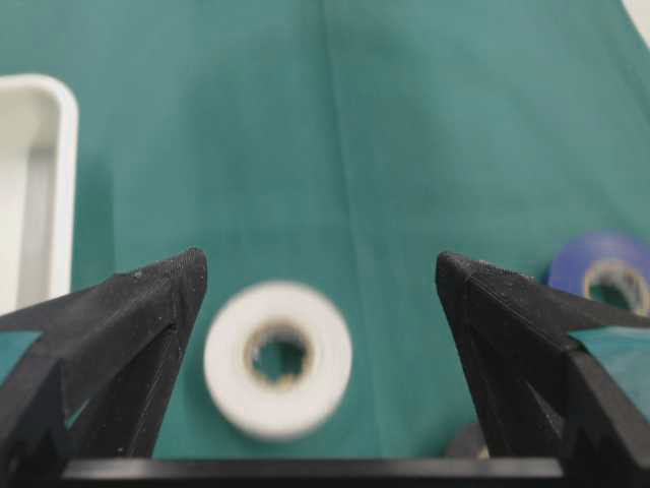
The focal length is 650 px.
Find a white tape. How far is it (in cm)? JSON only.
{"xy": [285, 310], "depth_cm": 34.9}
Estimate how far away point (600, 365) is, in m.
0.092
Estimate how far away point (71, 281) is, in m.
0.374
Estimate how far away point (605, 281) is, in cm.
37.6
